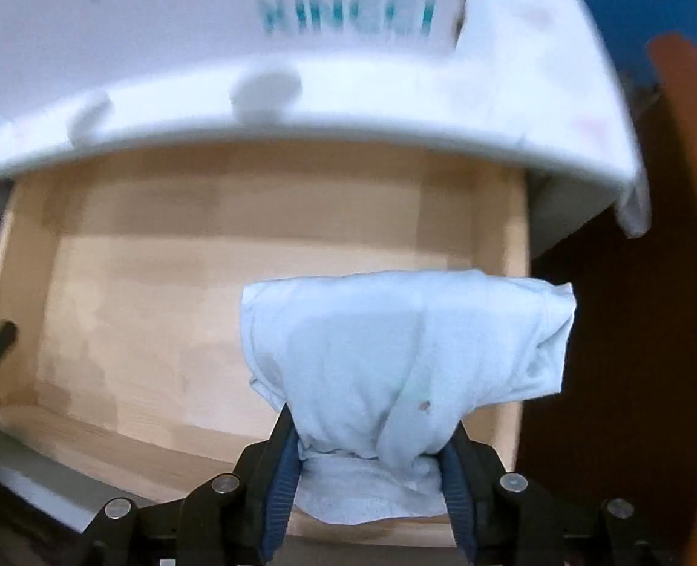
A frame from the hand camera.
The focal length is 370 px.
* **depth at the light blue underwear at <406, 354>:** 9.1 cm
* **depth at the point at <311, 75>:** 14.8 cm
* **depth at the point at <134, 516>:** 6.0 cm
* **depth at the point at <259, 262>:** 27.6 cm
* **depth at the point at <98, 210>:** 29.9 cm
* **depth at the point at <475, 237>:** 25.4 cm
